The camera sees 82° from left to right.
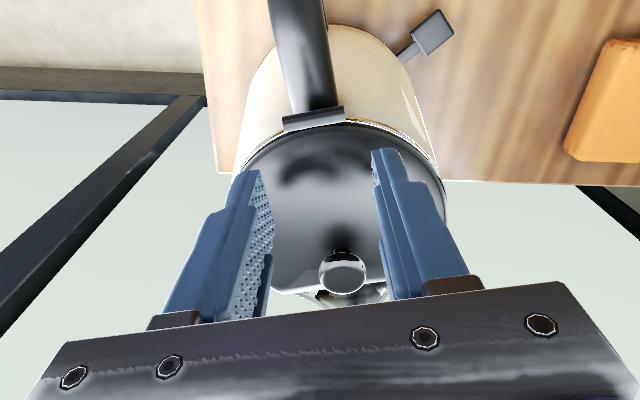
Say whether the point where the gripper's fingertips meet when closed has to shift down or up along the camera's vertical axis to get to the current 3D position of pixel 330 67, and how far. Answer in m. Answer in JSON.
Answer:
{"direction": "up", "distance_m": 0.056}

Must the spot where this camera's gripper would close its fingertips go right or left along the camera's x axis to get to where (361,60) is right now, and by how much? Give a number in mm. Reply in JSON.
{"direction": "right", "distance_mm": 27}

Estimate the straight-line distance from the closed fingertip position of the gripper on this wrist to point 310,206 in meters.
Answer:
0.029

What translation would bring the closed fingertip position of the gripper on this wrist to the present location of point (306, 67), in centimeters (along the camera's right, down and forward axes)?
(-0.6, -5.4, 0.8)

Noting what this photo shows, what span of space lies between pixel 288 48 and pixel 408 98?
0.341 feet

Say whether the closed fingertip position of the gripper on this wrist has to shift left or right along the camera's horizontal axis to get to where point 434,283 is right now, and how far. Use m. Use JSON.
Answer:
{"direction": "right", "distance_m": 0.024}

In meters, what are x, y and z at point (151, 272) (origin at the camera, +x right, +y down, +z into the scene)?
(-0.210, 0.090, 0.458)

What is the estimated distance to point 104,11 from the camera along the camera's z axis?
110.9 centimetres

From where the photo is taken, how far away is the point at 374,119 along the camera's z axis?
0.176 m

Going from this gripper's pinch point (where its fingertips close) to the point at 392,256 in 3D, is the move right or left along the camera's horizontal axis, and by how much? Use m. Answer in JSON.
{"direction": "right", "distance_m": 0.018}

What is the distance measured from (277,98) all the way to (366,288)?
0.443 feet

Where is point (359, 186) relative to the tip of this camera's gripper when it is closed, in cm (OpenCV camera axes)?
(1.9, -0.2, 2.2)

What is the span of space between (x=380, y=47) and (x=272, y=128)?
0.156 m

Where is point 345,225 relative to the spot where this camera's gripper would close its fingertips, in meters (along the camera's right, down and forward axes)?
(0.013, 0.018, 0.033)

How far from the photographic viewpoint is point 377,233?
189 mm

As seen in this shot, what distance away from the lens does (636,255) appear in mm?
519

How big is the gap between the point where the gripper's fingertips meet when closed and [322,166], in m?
0.021

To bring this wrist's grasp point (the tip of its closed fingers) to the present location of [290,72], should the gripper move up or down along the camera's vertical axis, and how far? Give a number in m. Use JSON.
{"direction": "up", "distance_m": 0.053}

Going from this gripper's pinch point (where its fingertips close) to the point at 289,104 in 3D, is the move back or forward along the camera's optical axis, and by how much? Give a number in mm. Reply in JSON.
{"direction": "forward", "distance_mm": 41}

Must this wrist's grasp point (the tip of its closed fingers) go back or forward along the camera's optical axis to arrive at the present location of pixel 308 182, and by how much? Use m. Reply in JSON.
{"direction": "forward", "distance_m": 0.021}
